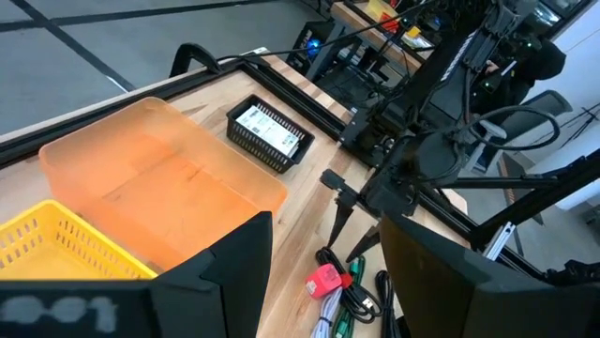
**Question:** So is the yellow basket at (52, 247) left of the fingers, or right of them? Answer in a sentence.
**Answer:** Relative to my fingers, the yellow basket at (52, 247) is on my left.

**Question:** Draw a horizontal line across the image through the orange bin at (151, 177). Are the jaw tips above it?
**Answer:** No.

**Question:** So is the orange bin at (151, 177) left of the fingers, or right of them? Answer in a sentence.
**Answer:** Relative to my fingers, the orange bin at (151, 177) is on my left.

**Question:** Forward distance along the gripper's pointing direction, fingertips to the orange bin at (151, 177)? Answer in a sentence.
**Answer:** The axial distance from the jaws to the orange bin at (151, 177) is 31.2 cm.

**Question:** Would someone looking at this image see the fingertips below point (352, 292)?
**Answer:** No.

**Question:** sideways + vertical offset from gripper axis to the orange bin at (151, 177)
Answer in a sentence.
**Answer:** To center the orange bin at (151, 177) on the tool axis, the gripper moves 23.0 cm left and 10.2 cm down.

